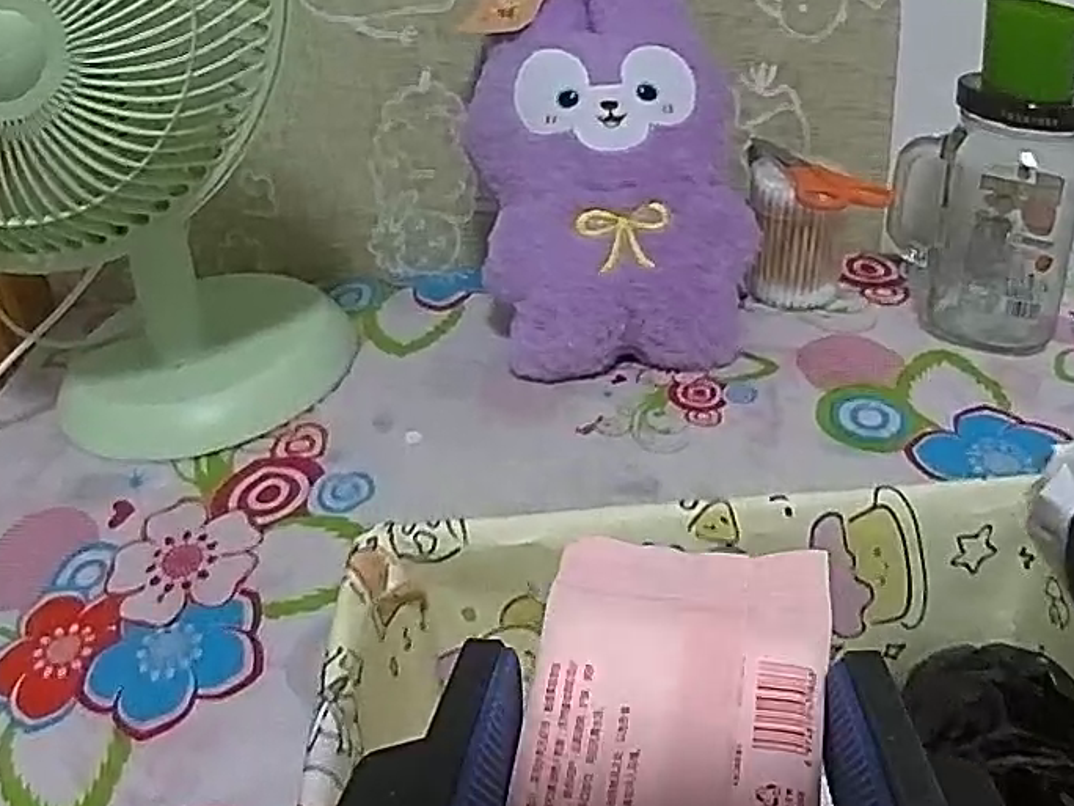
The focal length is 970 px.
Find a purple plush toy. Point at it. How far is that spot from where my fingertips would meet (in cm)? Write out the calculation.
Where the fingertips would meet: pixel (661, 671), depth ≈ 13.1 cm
Purple plush toy: pixel (608, 201), depth ≈ 45.4 cm
Ahead = object depth - fingertip depth = 45.4 - 13.1 = 32.3 cm
Right of the fingertips ≈ -2.6 cm
Down from the fingertips ≈ -13.9 cm
Straight-line distance = √(ahead² + right² + down²) = √(32.3² + (-2.6)² + (-13.9)²) = 35.3 cm
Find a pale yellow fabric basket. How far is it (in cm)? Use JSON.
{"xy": [402, 578], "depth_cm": 23.2}
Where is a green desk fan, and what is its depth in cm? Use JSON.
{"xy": [58, 109], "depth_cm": 29.3}
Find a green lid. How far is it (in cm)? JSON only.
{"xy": [1035, 52], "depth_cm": 42.7}
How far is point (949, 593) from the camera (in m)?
0.257
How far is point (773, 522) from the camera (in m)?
0.241
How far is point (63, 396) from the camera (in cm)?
44.8
